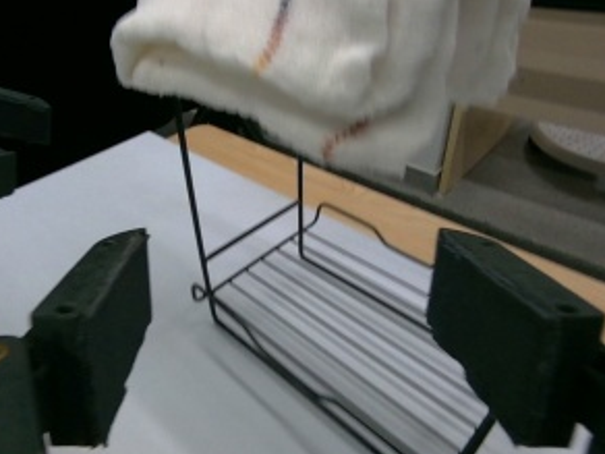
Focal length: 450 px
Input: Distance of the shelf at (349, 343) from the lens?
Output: Looking through the camera, the shelf at (349, 343) is about 346 millimeters away.
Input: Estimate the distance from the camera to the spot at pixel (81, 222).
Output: The spot at pixel (81, 222) lies at roughly 466 millimeters from the camera.
